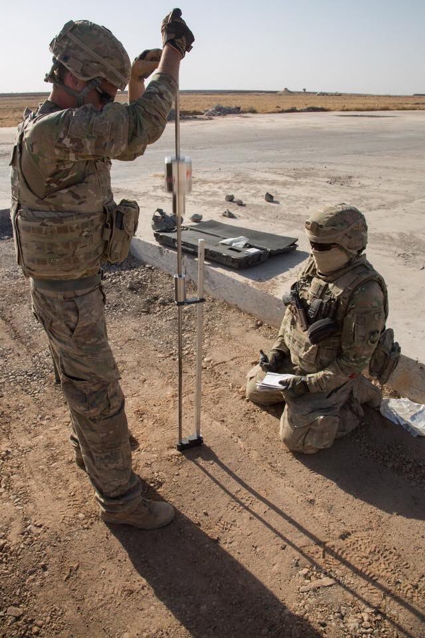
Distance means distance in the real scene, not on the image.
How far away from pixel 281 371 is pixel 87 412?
1.54 m

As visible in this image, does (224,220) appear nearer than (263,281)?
No

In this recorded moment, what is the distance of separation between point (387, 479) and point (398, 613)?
2.77 ft

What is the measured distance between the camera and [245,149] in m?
13.6

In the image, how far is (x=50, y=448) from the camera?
10.5ft

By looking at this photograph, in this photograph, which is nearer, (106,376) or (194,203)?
(106,376)

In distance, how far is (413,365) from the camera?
3.57 m

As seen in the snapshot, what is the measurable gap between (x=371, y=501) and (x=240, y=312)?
2469mm

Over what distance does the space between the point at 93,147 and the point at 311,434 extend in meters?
2.07

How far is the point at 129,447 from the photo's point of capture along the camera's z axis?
103 inches

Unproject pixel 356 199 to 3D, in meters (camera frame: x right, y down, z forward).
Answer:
(2.27, -1.88, 7.84)

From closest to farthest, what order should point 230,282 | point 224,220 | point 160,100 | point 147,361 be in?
1. point 160,100
2. point 147,361
3. point 230,282
4. point 224,220

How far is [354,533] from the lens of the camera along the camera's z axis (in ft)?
8.60

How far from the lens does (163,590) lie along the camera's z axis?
2332 mm

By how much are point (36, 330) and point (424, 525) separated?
3.59 metres

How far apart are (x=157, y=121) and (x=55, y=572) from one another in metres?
2.15

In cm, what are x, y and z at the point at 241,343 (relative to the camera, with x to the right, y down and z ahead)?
(26, 22, 441)

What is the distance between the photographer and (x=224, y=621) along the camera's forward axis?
221 cm

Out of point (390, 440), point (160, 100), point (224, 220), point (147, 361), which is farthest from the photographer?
point (224, 220)

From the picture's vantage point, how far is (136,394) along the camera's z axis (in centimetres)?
379

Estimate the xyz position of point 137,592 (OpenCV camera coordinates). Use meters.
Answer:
(-0.35, 1.27, 2.33)

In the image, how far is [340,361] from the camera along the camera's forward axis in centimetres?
296

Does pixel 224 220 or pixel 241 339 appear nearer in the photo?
pixel 241 339
